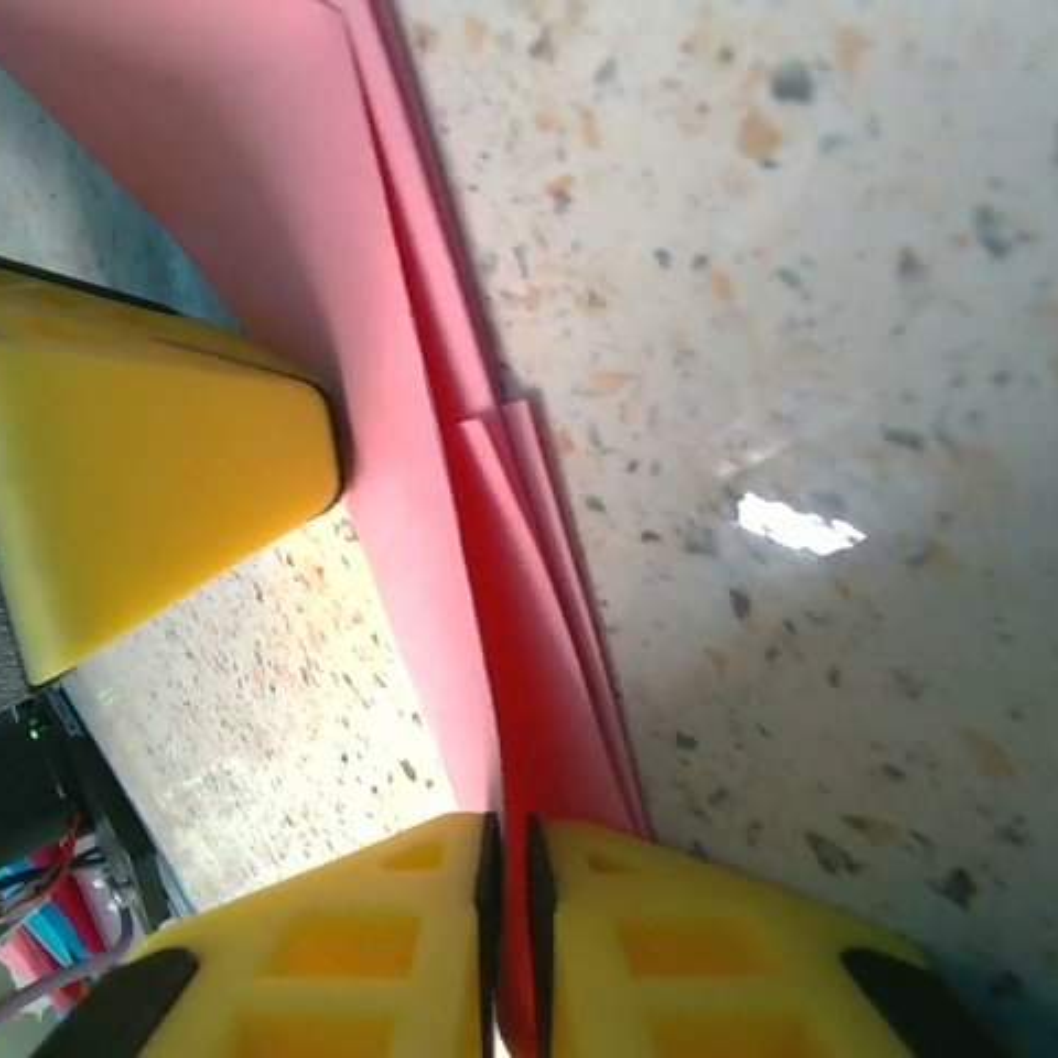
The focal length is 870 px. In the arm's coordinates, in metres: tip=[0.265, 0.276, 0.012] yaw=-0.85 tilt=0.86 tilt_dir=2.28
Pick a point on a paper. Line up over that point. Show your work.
Paper: pixel (258, 122)
Where the gripper would land: (562, 827)
Error right in the image ≈ -0.045 m
Error up in the image ≈ 0.071 m
Image right, in the arm's axes = (cos(yaw), sin(yaw)) = (cos(-0.85), sin(-0.85)) = (0.660, -0.751)
Image up, in the arm's axes = (-sin(yaw), cos(yaw)) = (0.751, 0.660)
Move = error right * image right + error up * image up = -0.045 * (0.660, -0.751) + 0.071 * (0.751, 0.660) = (0.024, 0.081) m
Target = tip + move = (0.265, 0.276) + (0.024, 0.081) = (0.289, 0.357) m
Distance to move = sqrt(0.024^2 + 0.081^2) = 0.084 m
Lined up before moving (within 0.02 m)? 0.084 >= 0.02, so no
